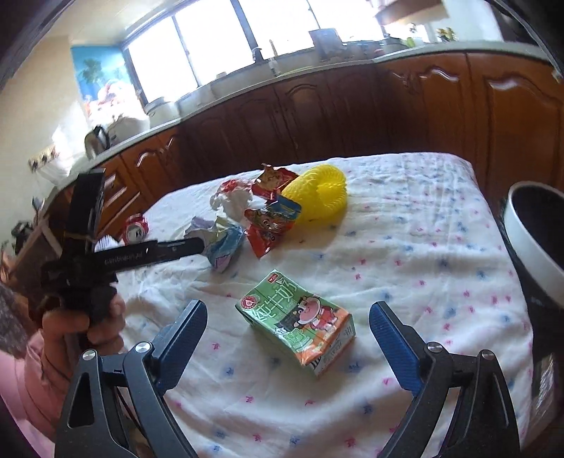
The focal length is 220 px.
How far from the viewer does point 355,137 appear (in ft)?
4.461

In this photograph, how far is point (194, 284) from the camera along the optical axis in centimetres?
26.2

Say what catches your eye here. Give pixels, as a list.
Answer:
- dark liner (543, 226)

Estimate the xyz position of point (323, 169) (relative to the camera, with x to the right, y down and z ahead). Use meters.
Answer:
(0.048, -0.092, 0.266)

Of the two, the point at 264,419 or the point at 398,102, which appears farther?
the point at 398,102

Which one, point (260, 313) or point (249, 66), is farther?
point (249, 66)

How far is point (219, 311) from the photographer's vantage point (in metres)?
0.215

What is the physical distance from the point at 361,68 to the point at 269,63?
798 millimetres

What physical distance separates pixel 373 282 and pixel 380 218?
0.093 m

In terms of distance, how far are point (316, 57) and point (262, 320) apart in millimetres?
1967

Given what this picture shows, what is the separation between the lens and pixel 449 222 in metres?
0.196

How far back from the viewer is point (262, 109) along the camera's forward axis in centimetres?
127.5

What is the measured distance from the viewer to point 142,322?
0.234 meters

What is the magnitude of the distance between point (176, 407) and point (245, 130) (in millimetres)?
1567

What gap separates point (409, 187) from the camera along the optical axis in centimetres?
27.1

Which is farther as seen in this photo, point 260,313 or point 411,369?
point 260,313

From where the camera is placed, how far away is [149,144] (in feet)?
3.132

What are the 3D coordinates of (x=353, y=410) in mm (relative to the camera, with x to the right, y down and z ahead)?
(43, 107, 101)
